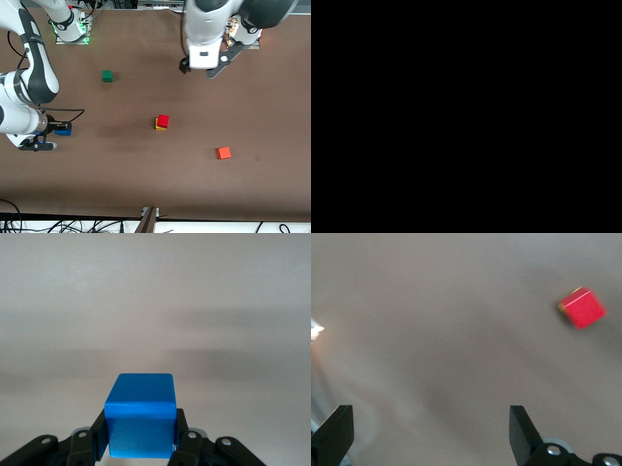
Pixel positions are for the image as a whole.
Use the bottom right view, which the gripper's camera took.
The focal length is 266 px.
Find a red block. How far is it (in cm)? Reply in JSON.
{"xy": [581, 308], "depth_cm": 48.7}
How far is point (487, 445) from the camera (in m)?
0.66
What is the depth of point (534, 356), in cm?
57.4
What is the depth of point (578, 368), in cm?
55.7
